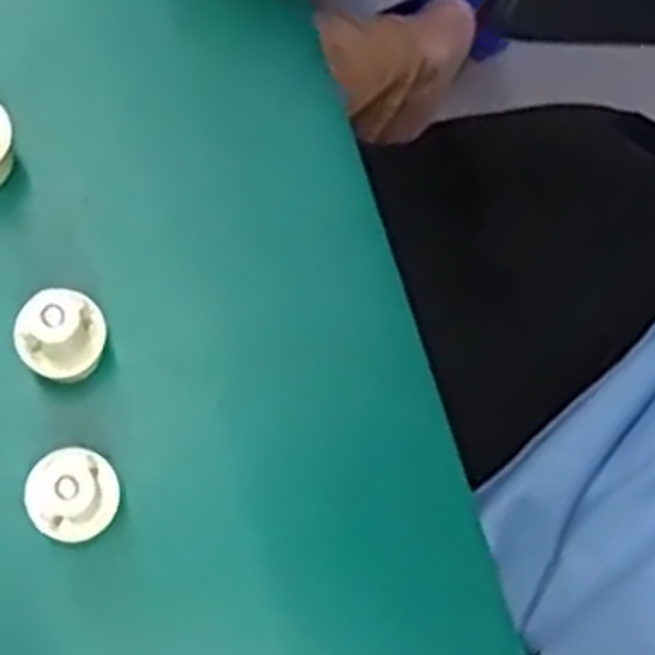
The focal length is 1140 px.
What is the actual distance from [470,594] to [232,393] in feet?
0.283

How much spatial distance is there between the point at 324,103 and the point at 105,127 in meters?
0.066

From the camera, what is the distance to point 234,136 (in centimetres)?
33.7

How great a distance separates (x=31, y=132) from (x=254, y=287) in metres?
0.082

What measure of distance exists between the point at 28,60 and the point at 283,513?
0.156 metres

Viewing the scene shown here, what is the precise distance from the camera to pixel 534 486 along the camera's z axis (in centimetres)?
42.1

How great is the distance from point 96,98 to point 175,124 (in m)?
0.025

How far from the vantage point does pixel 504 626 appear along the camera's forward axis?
1.058 feet

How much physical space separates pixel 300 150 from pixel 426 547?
0.395 feet

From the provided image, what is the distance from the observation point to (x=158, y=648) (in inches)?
11.97

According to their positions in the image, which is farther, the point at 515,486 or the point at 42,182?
the point at 515,486

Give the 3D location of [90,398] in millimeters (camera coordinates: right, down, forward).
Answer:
(-67, 20, 316)

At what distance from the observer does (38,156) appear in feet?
1.089

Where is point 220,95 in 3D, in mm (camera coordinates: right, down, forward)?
(-32, -70, 340)

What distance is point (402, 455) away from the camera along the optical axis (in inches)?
12.86

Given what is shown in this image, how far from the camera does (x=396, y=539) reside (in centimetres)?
32.2

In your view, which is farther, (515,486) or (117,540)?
(515,486)

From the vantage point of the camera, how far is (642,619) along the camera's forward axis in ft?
1.142

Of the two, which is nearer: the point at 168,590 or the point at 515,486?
the point at 168,590

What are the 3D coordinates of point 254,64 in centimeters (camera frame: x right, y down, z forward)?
(-2.2, -8.0, 34.2)

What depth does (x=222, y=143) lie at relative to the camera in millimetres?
337
